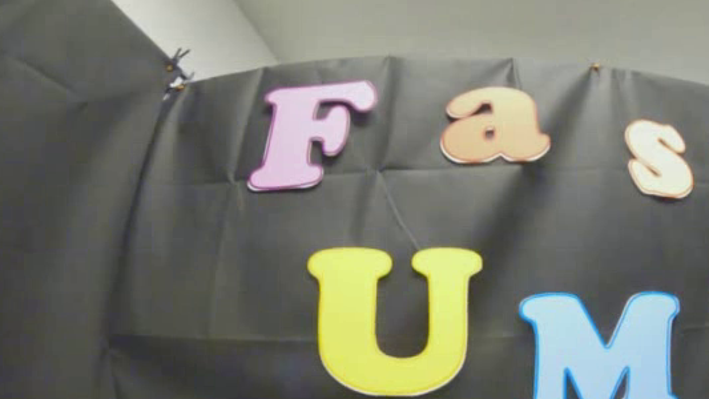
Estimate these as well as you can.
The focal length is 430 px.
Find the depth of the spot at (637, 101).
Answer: 1001 millimeters.
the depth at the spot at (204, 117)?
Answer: 1216 millimeters.
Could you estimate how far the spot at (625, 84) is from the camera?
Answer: 1032 millimeters.
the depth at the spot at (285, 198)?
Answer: 1046 millimeters.
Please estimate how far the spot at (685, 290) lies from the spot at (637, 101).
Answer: 629 millimeters.
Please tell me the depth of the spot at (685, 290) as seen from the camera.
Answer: 744 millimeters.
